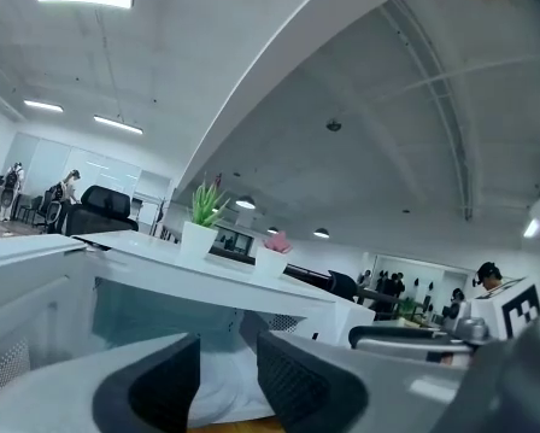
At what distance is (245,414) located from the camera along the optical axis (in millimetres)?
183

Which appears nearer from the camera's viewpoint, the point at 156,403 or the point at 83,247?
the point at 156,403

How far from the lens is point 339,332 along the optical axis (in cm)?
23.9

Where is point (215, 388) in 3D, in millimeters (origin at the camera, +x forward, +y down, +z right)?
(210, 284, -79)

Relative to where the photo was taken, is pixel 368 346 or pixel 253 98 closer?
pixel 368 346

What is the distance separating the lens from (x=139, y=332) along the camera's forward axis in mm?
266

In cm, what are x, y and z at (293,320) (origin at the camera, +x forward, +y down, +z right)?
(26.7, 16.5, 4.3)

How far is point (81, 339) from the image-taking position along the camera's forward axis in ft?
0.308

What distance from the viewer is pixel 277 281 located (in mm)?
273

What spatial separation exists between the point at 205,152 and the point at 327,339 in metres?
2.551

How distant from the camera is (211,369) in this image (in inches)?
10.13

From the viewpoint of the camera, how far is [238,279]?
0.629 ft

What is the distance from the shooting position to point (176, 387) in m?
0.050

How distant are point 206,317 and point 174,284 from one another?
1.071ft

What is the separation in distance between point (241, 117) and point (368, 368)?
1.809 meters

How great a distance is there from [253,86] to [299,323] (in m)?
1.451

